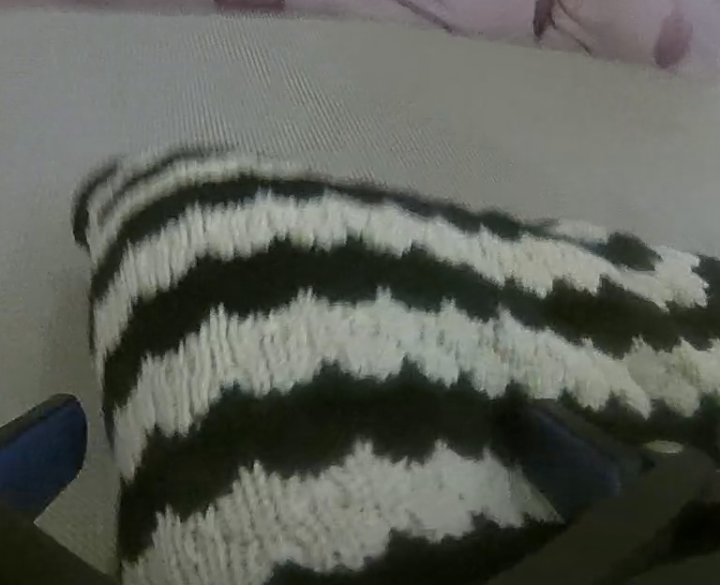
Please report the distance between the lens and the spot at pixel (223, 30). Answer in centimetres.
Answer:
48.9 cm
Distance of the spot at pixel (646, 529) from the lens? Answer in centimetres.
Answer:
7.7 cm
Does the spot at pixel (668, 7) fall at a range of less than 100 cm from the camera? Write 1 for yes and 0 for no.
Answer:
1
Need the closer of the spot at pixel (260, 103) and the spot at pixel (502, 61) to the camera.
Answer:
the spot at pixel (260, 103)
Estimate the distance between the camera and the spot at pixel (67, 48). Answer in centimetres.
Answer:
42.2 cm
